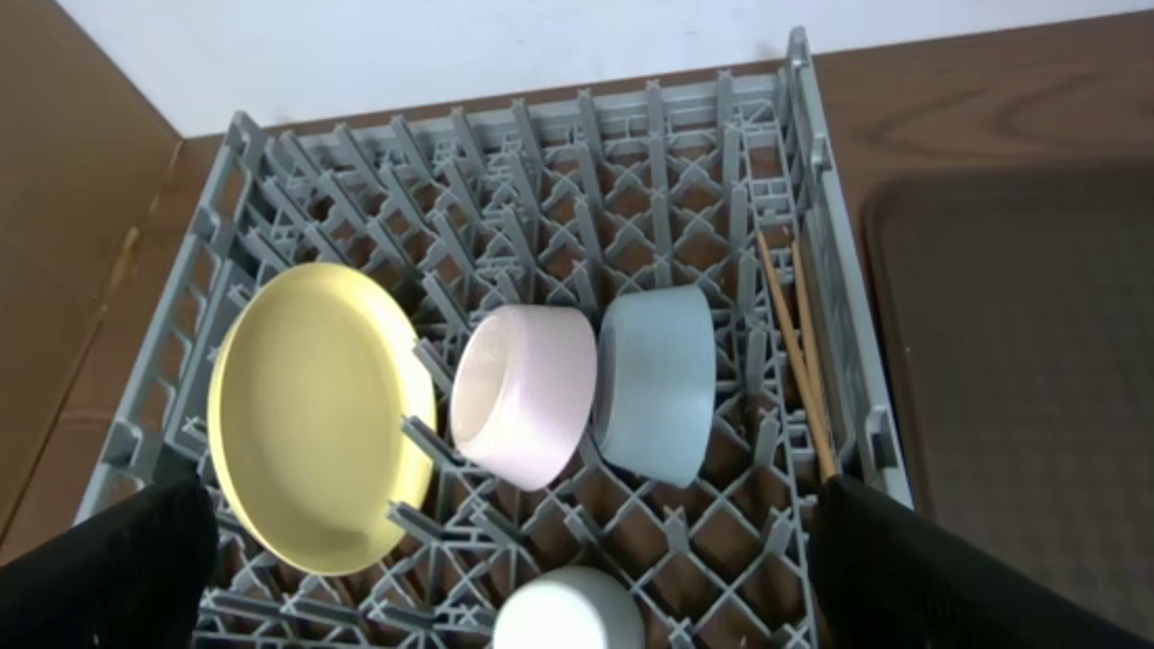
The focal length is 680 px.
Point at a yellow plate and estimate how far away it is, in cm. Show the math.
Location: (322, 378)
Endpoints: (322, 263), (322, 572)
Span in the image = 572 − 263 = 309 px
Real span ≈ 17.9 cm
Distance = focal length × real span ÷ span in the image = 680 × 17.9 ÷ 309 = 39.4 cm
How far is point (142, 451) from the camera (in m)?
0.48
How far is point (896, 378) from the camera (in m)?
0.44
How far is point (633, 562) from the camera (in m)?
0.42
